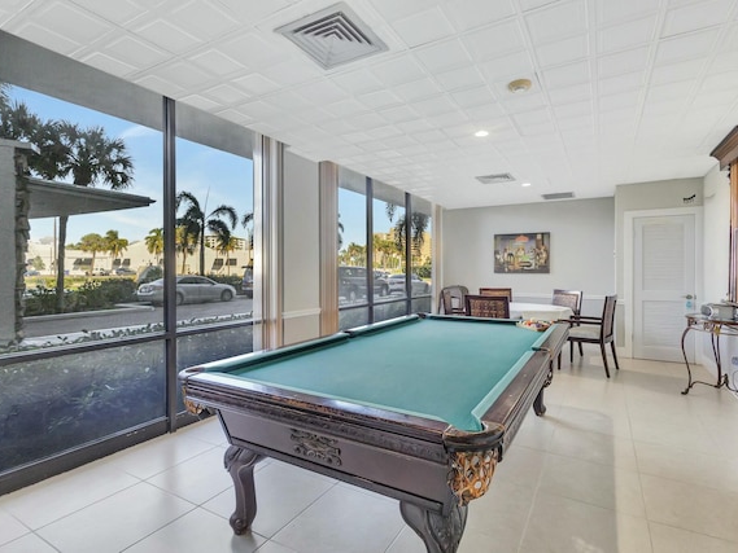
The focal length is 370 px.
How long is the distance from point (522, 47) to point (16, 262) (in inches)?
133

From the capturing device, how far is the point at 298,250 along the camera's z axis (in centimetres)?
427

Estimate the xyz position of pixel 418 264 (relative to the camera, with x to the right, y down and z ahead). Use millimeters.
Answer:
(980, -232, 7319)

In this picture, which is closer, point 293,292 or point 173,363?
point 173,363

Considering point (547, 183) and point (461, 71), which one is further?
point (547, 183)

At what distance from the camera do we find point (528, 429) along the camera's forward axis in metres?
3.09

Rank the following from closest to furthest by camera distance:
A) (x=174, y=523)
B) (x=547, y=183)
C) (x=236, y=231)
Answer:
1. (x=174, y=523)
2. (x=236, y=231)
3. (x=547, y=183)

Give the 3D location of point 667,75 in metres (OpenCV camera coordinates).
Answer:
(1.97, -1.33, 2.38)

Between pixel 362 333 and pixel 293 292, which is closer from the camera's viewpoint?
pixel 362 333

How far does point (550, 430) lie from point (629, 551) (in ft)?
4.49

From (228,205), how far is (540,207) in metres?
5.74

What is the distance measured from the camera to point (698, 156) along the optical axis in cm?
403

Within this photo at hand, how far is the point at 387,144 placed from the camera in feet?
13.0

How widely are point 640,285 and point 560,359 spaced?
63.1 inches

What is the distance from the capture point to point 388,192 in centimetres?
636

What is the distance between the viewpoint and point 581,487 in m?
2.25

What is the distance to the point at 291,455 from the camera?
162 cm

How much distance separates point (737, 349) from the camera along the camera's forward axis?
150 inches

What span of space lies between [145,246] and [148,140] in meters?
0.87

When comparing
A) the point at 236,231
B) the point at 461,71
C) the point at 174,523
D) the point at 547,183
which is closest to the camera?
the point at 174,523

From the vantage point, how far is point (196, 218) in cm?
349

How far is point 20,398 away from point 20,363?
251 millimetres

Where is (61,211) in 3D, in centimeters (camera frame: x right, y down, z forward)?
(-207, -44, 263)
